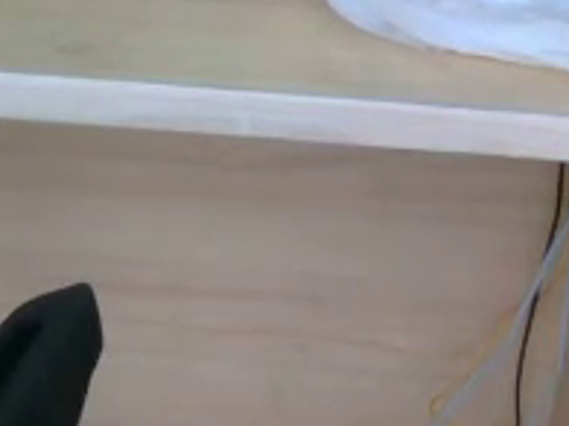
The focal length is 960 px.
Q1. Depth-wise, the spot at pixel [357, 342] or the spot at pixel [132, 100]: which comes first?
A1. The spot at pixel [132, 100], it seems.

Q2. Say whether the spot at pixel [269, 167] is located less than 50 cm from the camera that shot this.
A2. no

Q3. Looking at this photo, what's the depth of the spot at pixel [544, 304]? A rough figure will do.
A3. Around 95 cm.

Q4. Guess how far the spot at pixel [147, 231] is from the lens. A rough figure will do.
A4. The camera is 101 cm from the spot at pixel [147, 231].

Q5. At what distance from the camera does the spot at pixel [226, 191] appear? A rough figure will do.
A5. About 97 cm from the camera.

